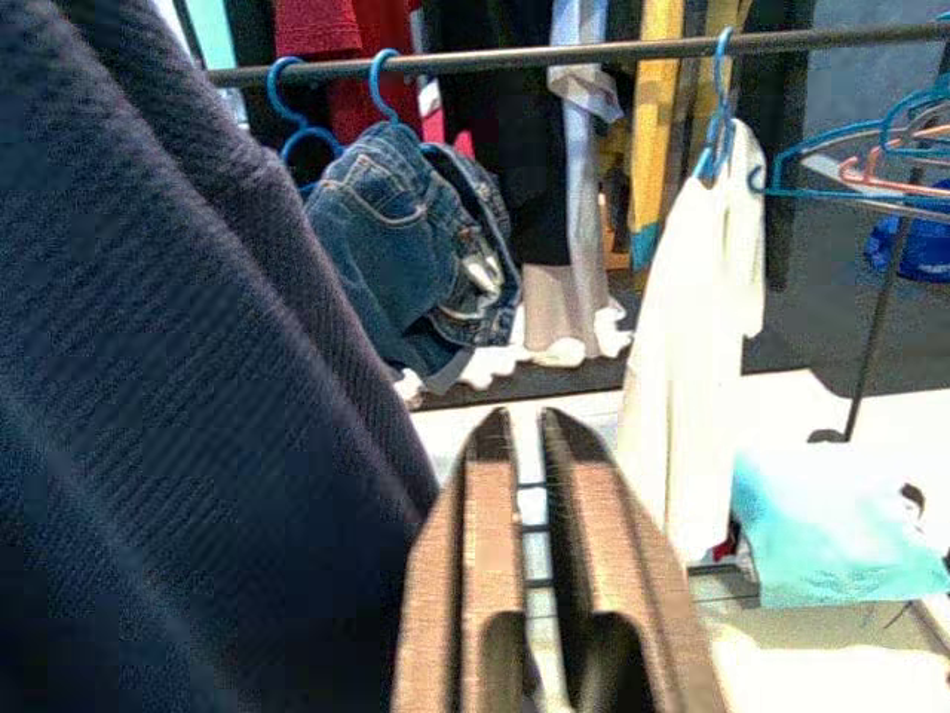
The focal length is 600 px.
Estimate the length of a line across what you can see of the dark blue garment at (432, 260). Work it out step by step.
True span ≈ 24.3 cm
Edges: (364, 133), (479, 346)
Apparent span = √((479 − 364)² + (346 − 133)²) = 242 px
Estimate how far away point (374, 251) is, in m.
0.538
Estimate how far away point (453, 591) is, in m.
0.068
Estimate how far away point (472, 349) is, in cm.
66.0
